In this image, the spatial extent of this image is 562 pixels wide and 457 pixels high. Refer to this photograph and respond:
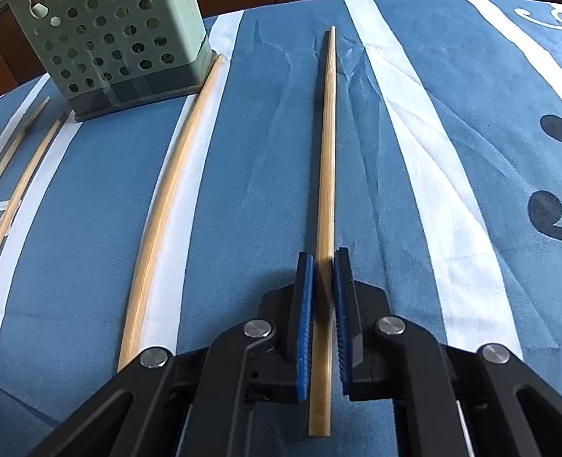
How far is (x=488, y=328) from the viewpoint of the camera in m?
0.106

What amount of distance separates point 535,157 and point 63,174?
0.997ft

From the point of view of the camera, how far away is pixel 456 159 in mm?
150

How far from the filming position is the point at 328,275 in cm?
12.8

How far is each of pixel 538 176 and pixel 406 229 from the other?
0.262ft

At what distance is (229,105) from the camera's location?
207 millimetres

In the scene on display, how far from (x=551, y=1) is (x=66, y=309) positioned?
1.951 metres

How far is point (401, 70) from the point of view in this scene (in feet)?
0.644

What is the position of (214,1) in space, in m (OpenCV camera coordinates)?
(-0.304, -0.905, 1.135)

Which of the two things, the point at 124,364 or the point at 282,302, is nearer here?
the point at 282,302

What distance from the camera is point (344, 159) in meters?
0.164

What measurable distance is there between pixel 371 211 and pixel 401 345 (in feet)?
0.272

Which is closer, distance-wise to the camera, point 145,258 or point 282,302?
point 282,302

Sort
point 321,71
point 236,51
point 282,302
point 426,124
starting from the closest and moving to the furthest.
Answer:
point 282,302 < point 426,124 < point 321,71 < point 236,51

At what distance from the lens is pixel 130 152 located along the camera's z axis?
20.3 centimetres

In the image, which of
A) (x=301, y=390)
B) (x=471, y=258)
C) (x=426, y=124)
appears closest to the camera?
(x=301, y=390)

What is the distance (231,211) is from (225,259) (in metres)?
0.026

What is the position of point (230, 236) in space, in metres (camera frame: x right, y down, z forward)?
(-0.023, 0.004, 0.153)

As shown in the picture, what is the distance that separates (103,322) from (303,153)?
13.2cm

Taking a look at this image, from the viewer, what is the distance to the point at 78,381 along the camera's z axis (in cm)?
12.6

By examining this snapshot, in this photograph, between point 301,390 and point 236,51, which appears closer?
point 301,390

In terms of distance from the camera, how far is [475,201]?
13.5 cm

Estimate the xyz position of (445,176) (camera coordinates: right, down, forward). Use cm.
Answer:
(7.8, -2.3, 14.6)
